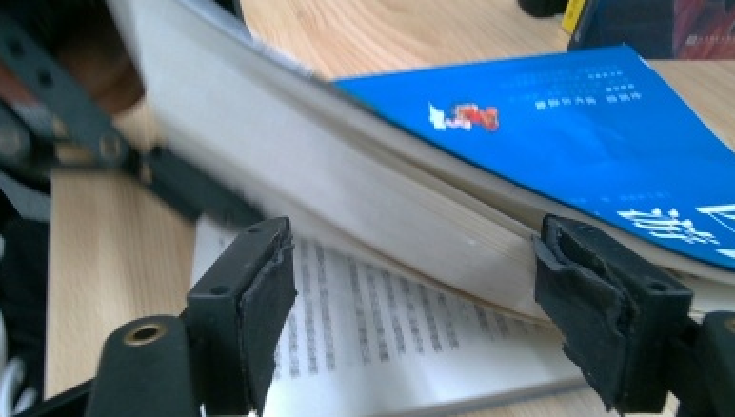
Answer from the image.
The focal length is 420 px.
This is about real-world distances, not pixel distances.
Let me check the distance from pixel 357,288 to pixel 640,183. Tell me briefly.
12.6 centimeters or so.
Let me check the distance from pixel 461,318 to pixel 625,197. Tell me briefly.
8.3 centimeters or so.
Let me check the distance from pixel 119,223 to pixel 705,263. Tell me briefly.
24.1 centimeters or so.
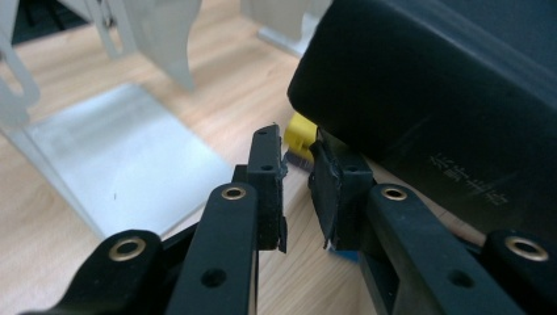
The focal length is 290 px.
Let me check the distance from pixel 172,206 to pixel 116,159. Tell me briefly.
5.5 centimeters or so.
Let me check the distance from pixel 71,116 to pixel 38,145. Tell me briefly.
3.1 centimeters or so.
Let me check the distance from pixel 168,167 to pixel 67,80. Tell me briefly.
13.3 centimeters or so.
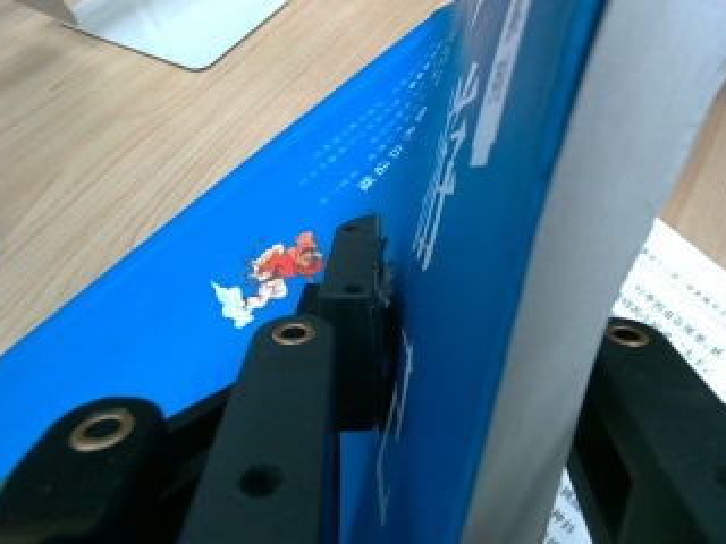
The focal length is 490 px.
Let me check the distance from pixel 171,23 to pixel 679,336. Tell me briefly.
33.7 centimeters or so.
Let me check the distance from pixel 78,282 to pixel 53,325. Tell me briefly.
2.3 centimeters or so.
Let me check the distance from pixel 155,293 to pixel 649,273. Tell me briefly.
19.9 centimeters or so.
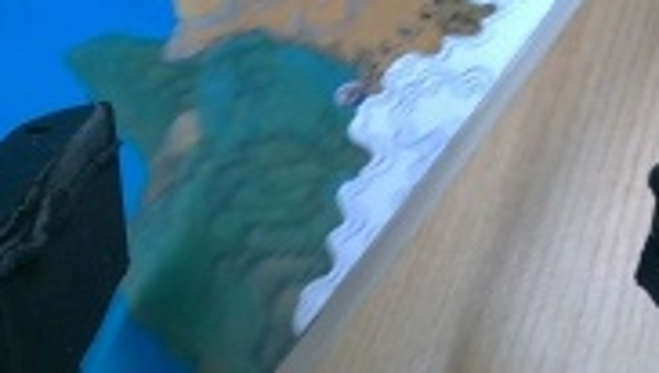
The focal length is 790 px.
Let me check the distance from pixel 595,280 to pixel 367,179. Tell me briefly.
5.4 centimeters or so.
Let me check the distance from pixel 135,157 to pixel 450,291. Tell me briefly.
6.2 centimeters or so.
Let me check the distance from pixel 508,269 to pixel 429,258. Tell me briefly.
1.5 centimeters or so.
